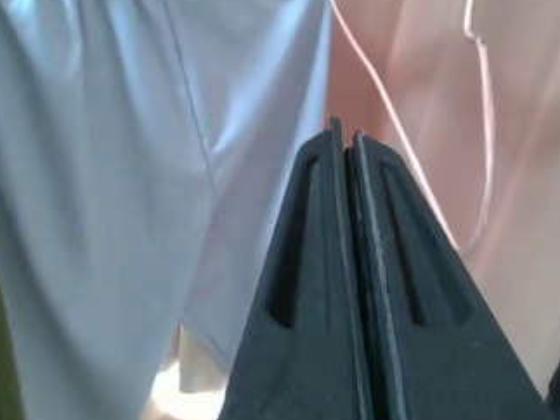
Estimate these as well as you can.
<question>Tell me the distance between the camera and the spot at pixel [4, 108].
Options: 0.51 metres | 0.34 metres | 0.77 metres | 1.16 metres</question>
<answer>0.51 metres</answer>
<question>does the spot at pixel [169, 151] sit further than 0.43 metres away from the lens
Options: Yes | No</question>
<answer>Yes</answer>
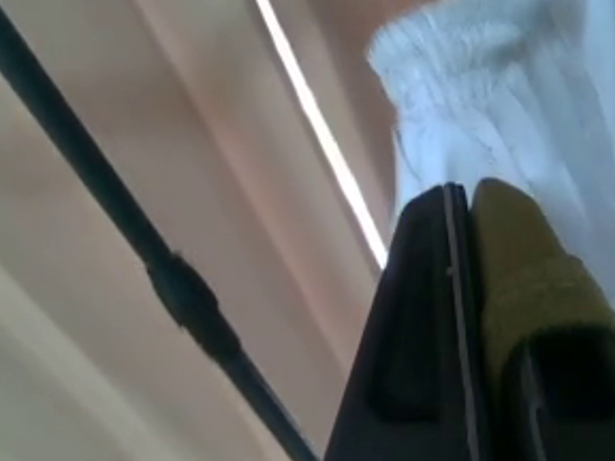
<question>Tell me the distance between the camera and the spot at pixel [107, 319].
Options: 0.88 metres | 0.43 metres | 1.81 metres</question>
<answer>0.88 metres</answer>
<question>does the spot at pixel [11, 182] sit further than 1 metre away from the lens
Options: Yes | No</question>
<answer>No</answer>
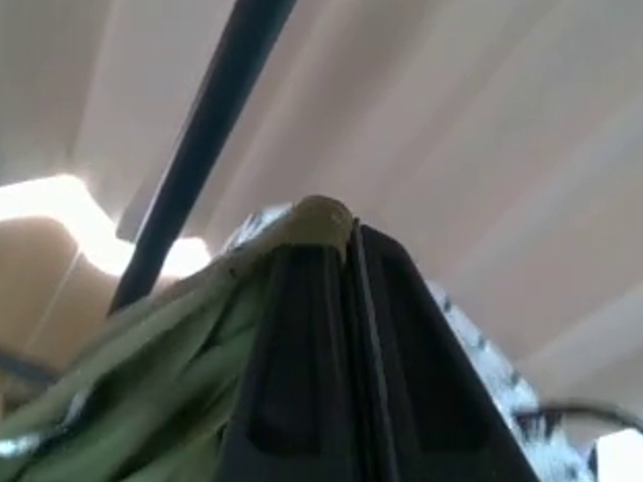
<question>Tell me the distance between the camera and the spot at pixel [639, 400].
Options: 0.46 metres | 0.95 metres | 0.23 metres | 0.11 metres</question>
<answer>0.95 metres</answer>
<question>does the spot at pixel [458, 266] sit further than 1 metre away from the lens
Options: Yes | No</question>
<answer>No</answer>
